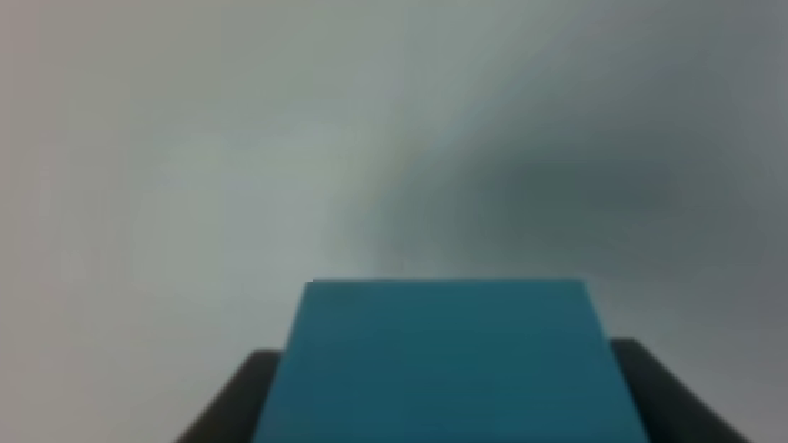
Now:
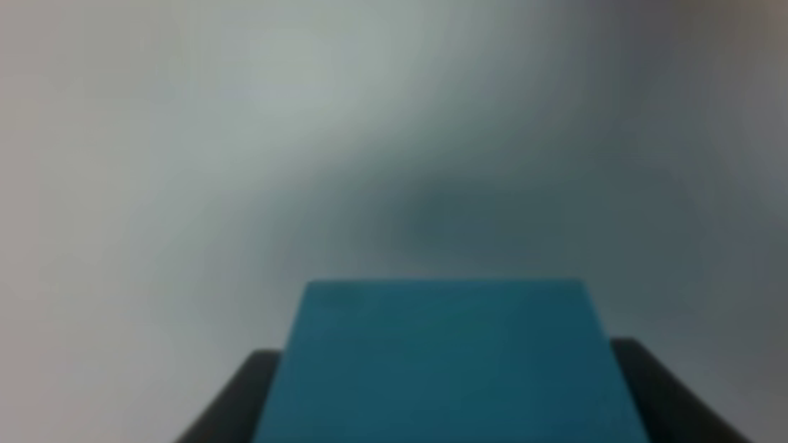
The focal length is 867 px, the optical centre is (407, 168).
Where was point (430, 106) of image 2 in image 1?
out of view
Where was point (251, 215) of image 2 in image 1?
out of view
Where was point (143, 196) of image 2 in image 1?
out of view
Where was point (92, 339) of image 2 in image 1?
out of view
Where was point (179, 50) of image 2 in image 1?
out of view
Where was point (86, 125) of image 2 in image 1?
out of view
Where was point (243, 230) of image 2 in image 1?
out of view
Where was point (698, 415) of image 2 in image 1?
on the gripper
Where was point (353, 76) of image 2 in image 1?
out of view
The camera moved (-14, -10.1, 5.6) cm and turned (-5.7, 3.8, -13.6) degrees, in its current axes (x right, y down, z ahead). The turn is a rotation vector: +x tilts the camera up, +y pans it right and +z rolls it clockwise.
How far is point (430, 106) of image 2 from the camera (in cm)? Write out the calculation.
In image 1: out of view, so can't triangulate
Depth by eye ~ 20.2 cm
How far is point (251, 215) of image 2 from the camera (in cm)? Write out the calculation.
In image 1: out of view, so can't triangulate
Depth by eye ~ 20.9 cm
